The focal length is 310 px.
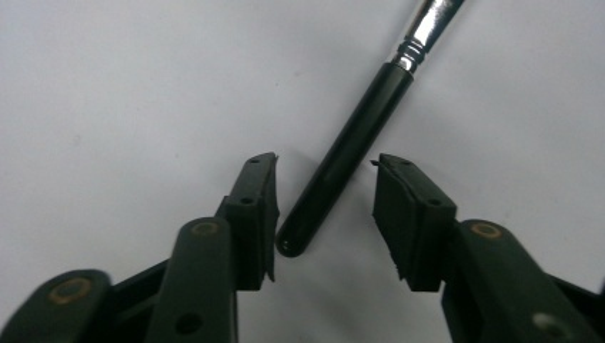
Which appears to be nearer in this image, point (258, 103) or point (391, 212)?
point (391, 212)

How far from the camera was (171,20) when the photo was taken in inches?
4.53

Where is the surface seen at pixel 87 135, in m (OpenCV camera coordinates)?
(-0.081, -0.014, 0.117)

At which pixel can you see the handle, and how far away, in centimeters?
(350, 153), 10.4 centimeters

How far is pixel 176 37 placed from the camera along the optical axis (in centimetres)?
11.5

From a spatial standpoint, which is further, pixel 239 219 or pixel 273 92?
pixel 273 92

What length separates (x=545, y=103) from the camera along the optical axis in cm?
11.1

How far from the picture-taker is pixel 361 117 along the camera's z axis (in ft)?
0.343

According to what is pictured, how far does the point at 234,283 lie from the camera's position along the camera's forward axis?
0.063m

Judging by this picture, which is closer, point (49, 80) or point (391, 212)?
point (391, 212)

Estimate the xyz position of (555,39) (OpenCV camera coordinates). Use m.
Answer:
(0.091, -0.047, 0.111)

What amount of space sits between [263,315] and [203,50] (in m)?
0.101

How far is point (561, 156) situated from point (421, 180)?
0.071 m

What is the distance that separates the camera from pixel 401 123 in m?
0.113

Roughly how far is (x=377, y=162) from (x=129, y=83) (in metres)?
0.097

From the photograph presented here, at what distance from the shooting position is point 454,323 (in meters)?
0.067

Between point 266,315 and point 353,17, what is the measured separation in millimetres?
115

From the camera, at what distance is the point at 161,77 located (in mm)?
116
